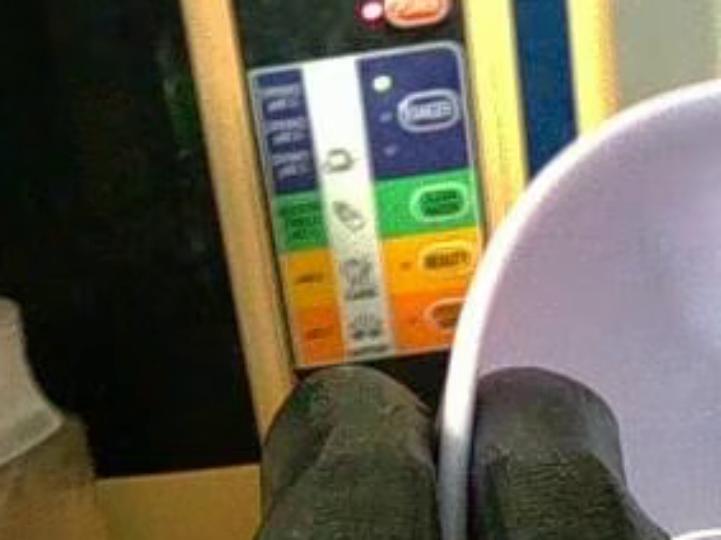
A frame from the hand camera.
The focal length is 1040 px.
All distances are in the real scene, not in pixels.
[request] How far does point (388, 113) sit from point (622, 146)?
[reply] Around 8.4 inches.
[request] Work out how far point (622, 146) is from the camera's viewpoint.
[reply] Around 4.9 inches.
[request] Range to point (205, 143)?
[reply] Around 13.3 inches.
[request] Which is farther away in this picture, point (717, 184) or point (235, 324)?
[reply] Point (235, 324).
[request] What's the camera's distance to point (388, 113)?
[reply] Around 13.2 inches.
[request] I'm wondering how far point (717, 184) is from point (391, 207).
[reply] Around 7.9 inches.
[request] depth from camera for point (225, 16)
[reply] Around 13.0 inches.
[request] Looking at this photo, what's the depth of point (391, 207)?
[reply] Around 13.4 inches.
